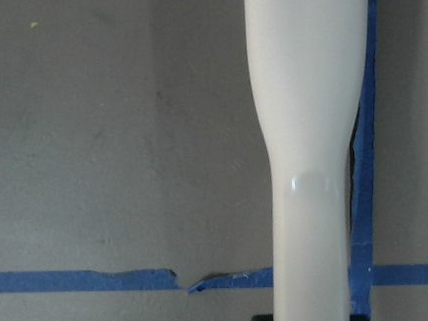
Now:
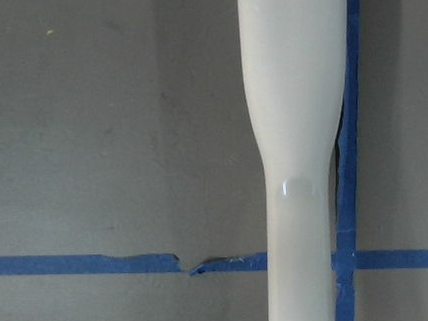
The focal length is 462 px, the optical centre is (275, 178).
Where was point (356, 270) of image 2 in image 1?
[372, 287]
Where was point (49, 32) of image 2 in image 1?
[32, 24]
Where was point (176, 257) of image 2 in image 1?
[173, 273]
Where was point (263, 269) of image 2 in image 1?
[270, 285]
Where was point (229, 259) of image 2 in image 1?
[232, 275]
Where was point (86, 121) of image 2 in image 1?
[74, 123]
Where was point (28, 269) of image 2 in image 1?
[10, 287]
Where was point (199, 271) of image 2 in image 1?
[198, 289]
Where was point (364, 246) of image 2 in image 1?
[382, 261]
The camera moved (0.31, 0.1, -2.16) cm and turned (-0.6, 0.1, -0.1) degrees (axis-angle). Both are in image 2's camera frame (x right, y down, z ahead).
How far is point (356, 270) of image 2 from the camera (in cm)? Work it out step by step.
Match in image 1: (372, 287)
Lens distortion: small
Corrected for the turn = (372, 287) rotated by (0.6, -0.1, 0.1) degrees = (371, 282)
Shift in x = 371 − 356 = 15 px
Pixels from centre = 371 − 275 = 96 px
Depth = (focal length × move right − pixels from centre × move ahead) ÷ shift = (462 × 0.31 − 96 × (-2.16)) ÷ 15 = (143.22 − (-207.36)) ÷ 15 = 350.58 ÷ 15 = 23.4 cm
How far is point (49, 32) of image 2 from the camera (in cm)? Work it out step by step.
Match in image 1: (32, 24)
Lens distortion: small
Corrected for the turn = (32, 24) rotated by (0.6, -0.1, 0.1) degrees = (30, 18)
Shift in x = 30 − 49 = -19 px
Pixels from centre = 30 − 275 = -245 px
Depth = (focal length × move right − pixels from centre × move ahead) ÷ shift = (462 × 0.31 − (-245) × (-2.16)) ÷ (-19) = (143.22 − 529.2) ÷ (-19) = -385.98 ÷ (-19) = 20.3 cm
